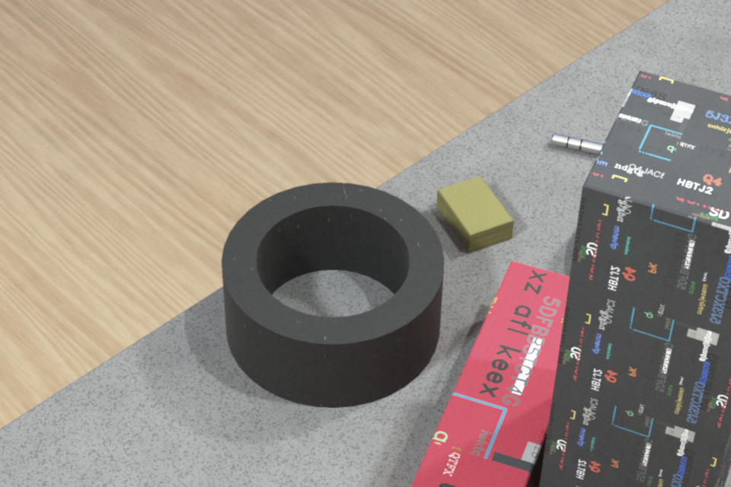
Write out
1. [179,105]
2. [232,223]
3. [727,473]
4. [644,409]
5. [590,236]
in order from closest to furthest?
[590,236], [644,409], [727,473], [232,223], [179,105]

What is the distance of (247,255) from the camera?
2.844 feet

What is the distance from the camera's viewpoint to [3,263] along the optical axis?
215.6cm

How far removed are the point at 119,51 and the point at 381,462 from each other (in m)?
1.68

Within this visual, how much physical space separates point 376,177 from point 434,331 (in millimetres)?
1404

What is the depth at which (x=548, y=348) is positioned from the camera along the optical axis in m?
0.84

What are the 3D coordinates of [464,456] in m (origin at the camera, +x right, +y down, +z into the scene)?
(0.045, 0.097, 0.794)

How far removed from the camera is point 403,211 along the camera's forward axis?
0.89 m

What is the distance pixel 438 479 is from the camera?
0.79 m

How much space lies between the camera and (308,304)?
2.983 ft

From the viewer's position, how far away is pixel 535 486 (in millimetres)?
822

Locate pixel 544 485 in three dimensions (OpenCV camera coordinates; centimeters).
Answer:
(8.0, 10.8, 77.9)

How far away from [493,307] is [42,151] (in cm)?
152.6

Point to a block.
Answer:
(474, 214)

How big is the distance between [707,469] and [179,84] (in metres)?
1.74

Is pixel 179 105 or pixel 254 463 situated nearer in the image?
pixel 254 463

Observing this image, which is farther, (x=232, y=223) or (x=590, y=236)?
(x=232, y=223)

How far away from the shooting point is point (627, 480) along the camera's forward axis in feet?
2.47
